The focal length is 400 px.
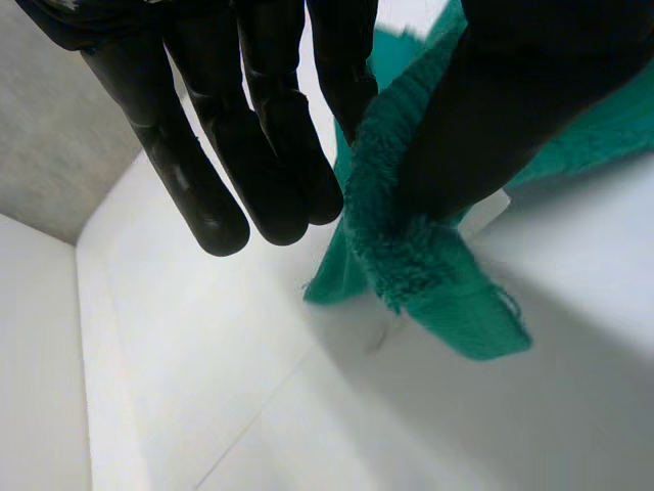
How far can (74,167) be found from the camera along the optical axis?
60.9 cm

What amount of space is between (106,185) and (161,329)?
0.392 meters

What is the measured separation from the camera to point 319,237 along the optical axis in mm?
284

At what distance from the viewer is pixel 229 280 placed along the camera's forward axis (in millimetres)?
329

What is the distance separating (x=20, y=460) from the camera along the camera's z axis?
306 millimetres

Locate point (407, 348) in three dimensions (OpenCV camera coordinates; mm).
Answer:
(40, 50, 200)

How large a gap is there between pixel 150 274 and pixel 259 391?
0.778 feet

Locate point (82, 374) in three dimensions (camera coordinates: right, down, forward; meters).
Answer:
(-0.258, 0.133, 0.418)

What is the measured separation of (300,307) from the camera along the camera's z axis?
262mm

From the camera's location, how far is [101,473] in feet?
1.053

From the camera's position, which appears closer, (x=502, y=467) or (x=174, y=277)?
(x=502, y=467)

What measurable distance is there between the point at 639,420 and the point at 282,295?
0.201 meters

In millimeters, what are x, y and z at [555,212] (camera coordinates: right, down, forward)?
(106, -17, 185)

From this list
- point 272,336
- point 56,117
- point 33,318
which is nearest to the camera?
point 272,336

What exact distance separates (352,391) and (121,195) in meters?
0.540

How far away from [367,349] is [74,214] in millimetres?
613

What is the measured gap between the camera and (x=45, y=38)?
1.716ft

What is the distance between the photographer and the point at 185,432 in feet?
0.909

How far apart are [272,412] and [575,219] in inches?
7.46

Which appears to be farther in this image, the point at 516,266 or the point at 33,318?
the point at 33,318

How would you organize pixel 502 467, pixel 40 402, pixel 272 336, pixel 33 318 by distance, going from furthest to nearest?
pixel 33 318 > pixel 40 402 > pixel 272 336 > pixel 502 467

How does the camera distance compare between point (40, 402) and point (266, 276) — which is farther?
point (40, 402)

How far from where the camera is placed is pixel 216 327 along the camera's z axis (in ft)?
1.016
